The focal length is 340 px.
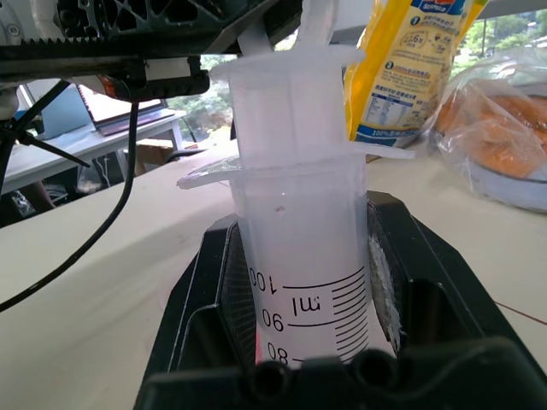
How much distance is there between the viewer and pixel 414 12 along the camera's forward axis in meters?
0.365

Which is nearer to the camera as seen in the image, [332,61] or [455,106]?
[332,61]

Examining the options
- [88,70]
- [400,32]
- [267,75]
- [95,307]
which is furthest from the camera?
[400,32]

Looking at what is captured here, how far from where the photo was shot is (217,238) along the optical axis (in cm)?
8.5

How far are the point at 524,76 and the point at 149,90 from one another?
0.472m

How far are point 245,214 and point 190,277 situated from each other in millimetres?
20

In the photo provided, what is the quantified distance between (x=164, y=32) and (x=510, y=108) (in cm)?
41.4

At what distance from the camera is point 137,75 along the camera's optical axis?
0.105 meters

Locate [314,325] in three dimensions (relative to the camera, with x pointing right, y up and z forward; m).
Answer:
(0.011, -0.030, 0.083)

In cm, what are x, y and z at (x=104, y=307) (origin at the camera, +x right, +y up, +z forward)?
(-13.6, -8.6, 27.9)

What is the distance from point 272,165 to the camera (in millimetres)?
77

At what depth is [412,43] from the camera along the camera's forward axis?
397 millimetres

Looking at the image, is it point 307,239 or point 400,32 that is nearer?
point 307,239

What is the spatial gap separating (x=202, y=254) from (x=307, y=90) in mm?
44

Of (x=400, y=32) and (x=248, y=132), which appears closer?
(x=248, y=132)

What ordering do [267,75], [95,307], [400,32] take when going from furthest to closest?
[400,32] > [95,307] > [267,75]

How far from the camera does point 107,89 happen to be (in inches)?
4.61

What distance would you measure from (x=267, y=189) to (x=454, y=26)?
424mm

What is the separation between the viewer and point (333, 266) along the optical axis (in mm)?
80

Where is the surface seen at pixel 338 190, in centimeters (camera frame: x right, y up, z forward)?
(1.6, 0.3, 7.7)

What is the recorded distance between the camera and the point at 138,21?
3.58 inches

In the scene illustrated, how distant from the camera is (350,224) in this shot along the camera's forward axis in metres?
0.080
